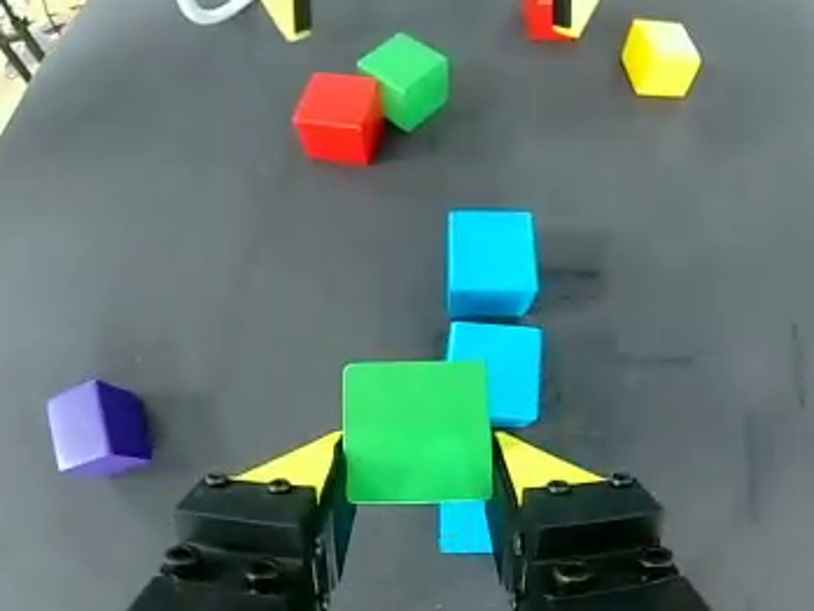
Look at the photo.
the green cube at (413, 416) breadth:
3cm
the yellow cube at (663, 61) vs the purple cube at (99, 423) farther:
the yellow cube
the blue cube at (493, 243) or the green cube at (413, 416) in front:
the green cube
